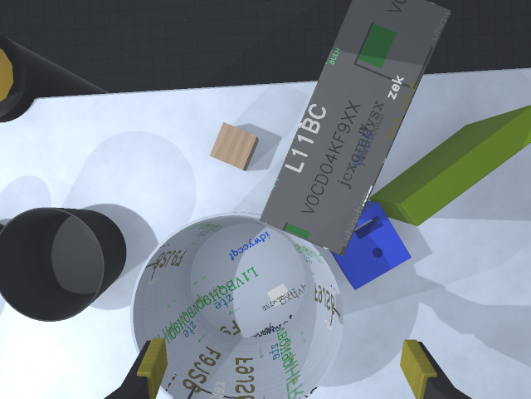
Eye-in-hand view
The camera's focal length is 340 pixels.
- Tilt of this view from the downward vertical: 3°
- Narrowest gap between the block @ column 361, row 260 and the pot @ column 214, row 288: 1.9 cm
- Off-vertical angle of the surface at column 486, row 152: 90°
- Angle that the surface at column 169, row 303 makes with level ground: 79°
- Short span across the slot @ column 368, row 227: 1.1 cm
